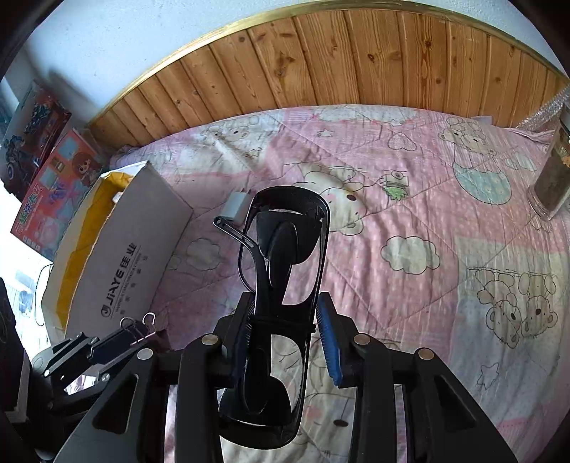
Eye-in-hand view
Input: From this vantage point, how far off is point (247, 305)? Tell me briefly.
Output: Roughly 0.100 m.
Input: Which is closer to the camera if you compare point (447, 108) and point (280, 106)? Tell me briefly.
Output: It looks like point (447, 108) is nearer.
Input: Is point (336, 414) or is point (384, 127) the farther one from the camera? Tell me briefly.
Output: Point (384, 127), it's more distant.
Input: Camera-to-point (322, 125) range? Tell me briefly.
Output: About 0.351 m.
